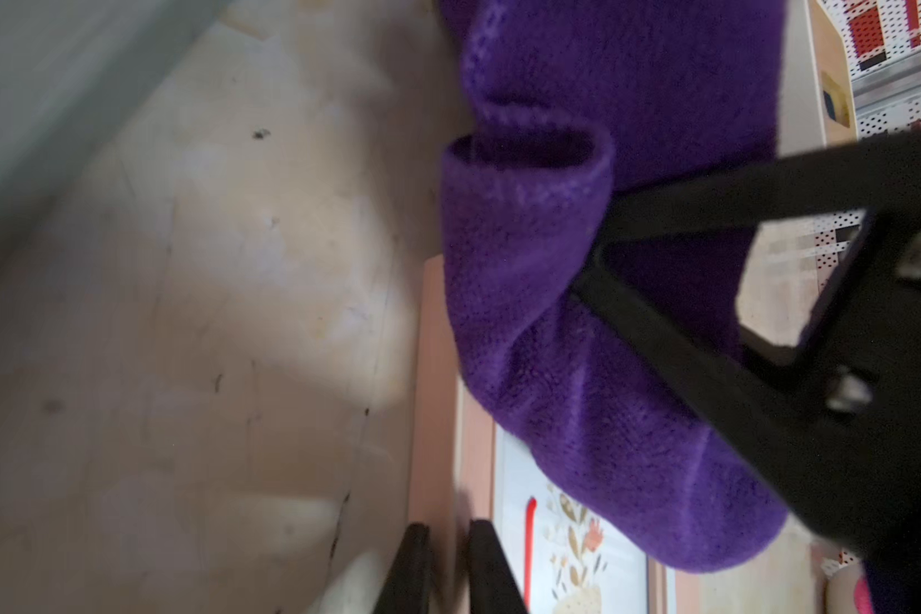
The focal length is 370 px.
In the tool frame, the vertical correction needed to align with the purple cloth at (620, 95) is 93 mm up.
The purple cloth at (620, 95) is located 102 mm from the end effector's fingertips.
